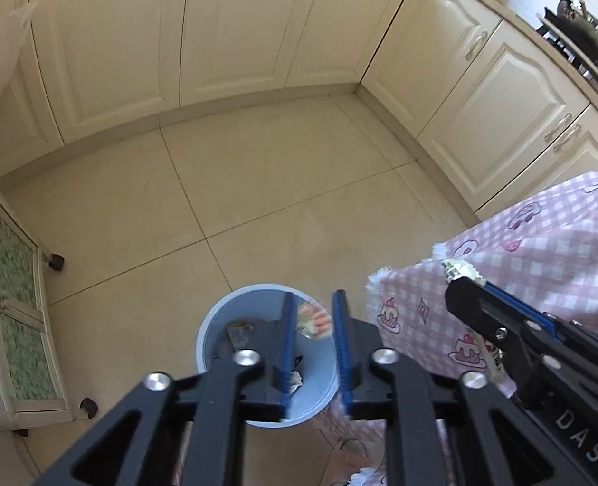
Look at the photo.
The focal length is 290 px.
Say the depth of the pink checked cloth at (547, 252).
0.202 m
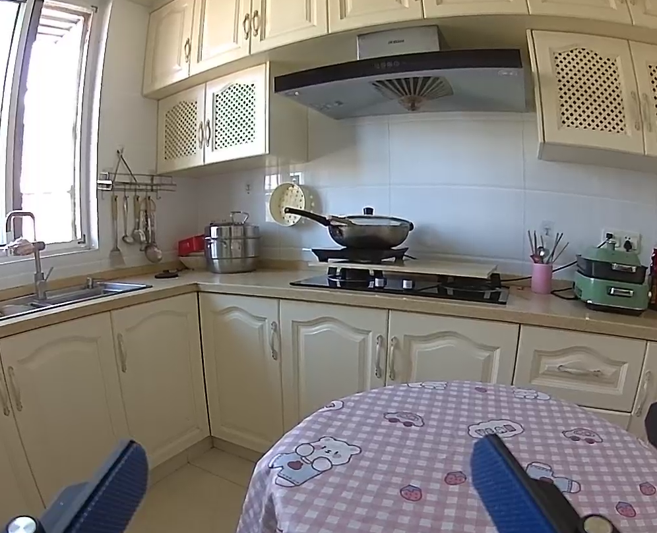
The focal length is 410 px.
Say the depth of the spot at (239, 167).
2.036 m
